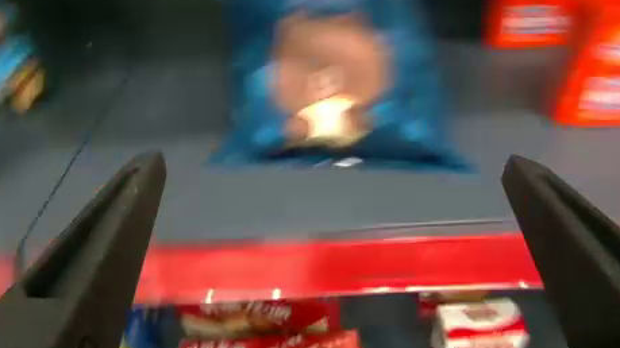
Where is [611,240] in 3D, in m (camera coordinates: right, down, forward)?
(0.061, 0.014, 0.090)

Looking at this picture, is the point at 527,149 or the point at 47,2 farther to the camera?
the point at 47,2

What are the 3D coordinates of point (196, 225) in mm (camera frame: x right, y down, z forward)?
(-78, 36, 306)

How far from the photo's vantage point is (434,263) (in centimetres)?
29.3

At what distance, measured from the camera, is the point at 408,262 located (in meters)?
0.29

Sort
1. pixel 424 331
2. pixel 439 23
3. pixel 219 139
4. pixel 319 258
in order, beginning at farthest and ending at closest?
pixel 424 331 > pixel 439 23 > pixel 219 139 > pixel 319 258

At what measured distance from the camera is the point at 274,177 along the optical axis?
1.101ft

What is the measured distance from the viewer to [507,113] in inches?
14.55

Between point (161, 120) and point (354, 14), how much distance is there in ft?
0.72

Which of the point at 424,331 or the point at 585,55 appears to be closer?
the point at 585,55

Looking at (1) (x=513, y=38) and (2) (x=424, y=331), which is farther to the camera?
(2) (x=424, y=331)

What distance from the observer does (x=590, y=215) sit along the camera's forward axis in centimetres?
9.5

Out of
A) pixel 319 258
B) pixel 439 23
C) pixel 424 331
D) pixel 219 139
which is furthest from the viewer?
pixel 424 331

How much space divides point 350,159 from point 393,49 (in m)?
0.09

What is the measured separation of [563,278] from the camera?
0.312 feet

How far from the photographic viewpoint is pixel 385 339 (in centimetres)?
62.3

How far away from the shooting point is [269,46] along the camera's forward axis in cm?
29.2

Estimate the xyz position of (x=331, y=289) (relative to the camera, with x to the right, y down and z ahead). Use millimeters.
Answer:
(15, 79, 301)

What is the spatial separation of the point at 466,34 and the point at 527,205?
0.41 meters

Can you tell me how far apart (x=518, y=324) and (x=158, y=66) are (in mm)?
499

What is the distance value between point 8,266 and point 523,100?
424 millimetres

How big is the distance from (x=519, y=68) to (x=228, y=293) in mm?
334

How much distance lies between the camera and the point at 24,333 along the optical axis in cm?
6.8
